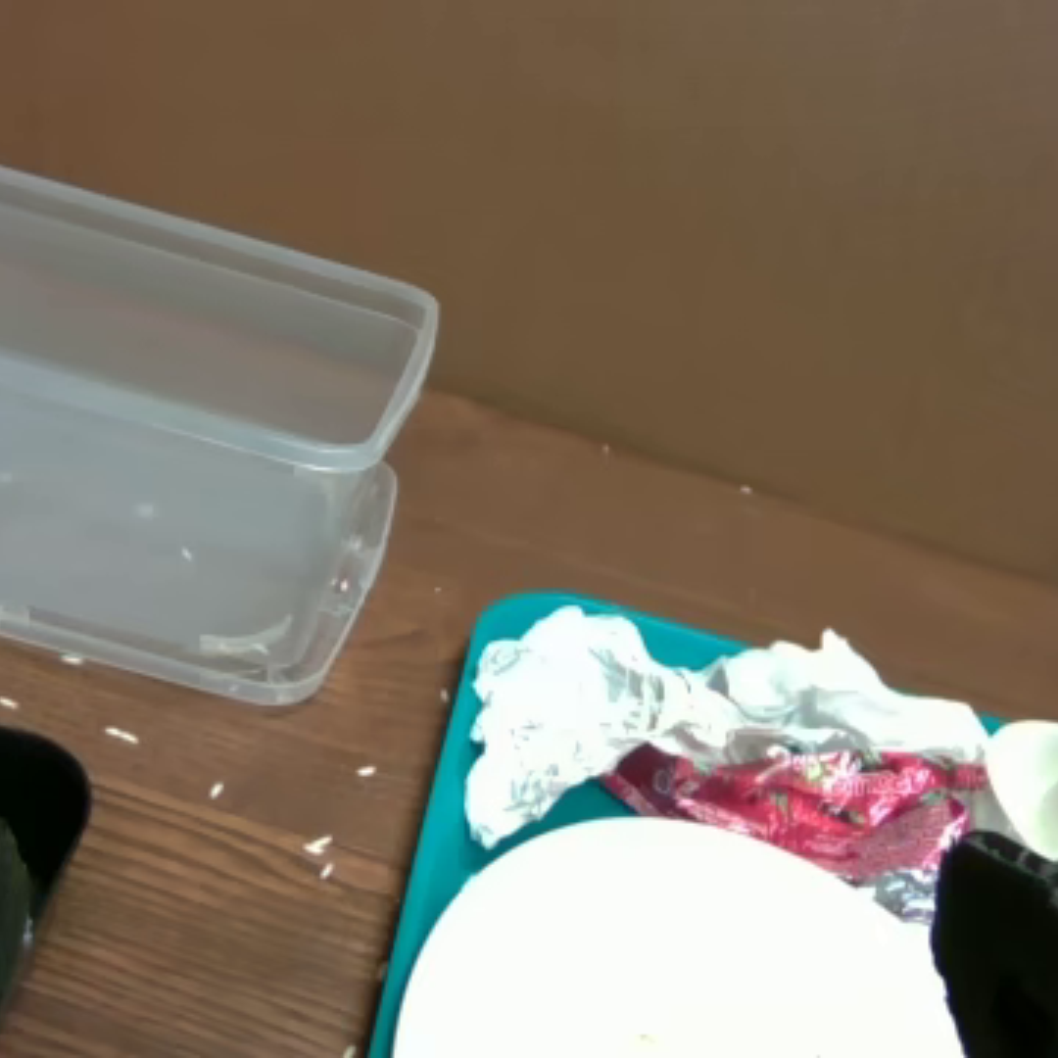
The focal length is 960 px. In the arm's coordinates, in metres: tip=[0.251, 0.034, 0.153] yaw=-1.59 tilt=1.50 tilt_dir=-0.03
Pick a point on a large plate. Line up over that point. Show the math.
Large plate: at (674, 956)
Where the gripper would land: below the picture
Gap right in the picture ≈ 0.103 m
Gap up in the picture ≈ 0.117 m
Picture right, in the arm's axes = (cos(yaw), sin(yaw)) = (cos(-1.59), sin(-1.59)) = (-0.019, -1.000)
Picture up, in the arm's axes = (-sin(yaw), cos(yaw)) = (1.000, -0.019)
Move = gap right * picture right + gap up * picture up = 0.103 * (-0.019, -1.000) + 0.117 * (1.000, -0.019) = (0.115, -0.105) m
Target = tip + move = (0.251, 0.034) + (0.115, -0.105) = (0.366, -0.071) m
Length of the move = sqrt(0.115^2 + (-0.105)^2) = 0.156 m
Lined up before moving (within 0.02 m)? 0.156 >= 0.02, so no
